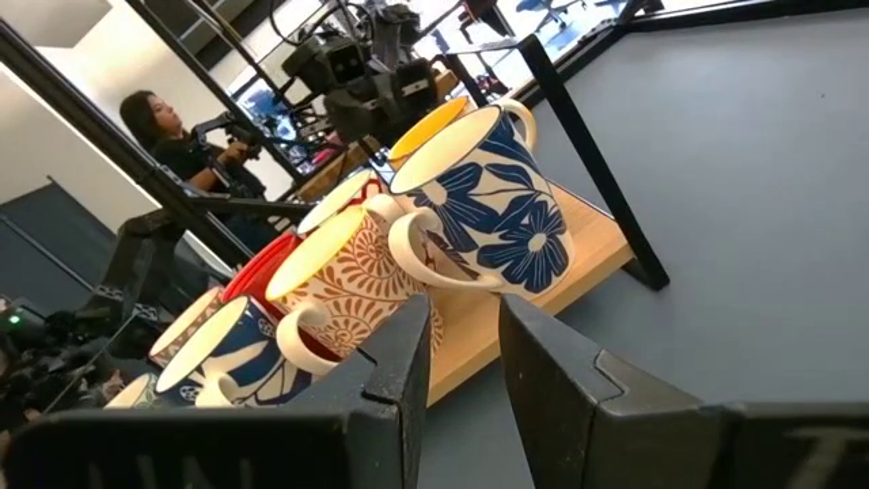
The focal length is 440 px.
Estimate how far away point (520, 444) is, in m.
0.26
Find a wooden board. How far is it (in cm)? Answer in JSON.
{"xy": [469, 351], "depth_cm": 28.3}
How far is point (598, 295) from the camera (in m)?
0.31
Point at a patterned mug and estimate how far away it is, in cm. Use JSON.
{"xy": [469, 188], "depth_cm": 23.8}
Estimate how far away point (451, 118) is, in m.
0.35
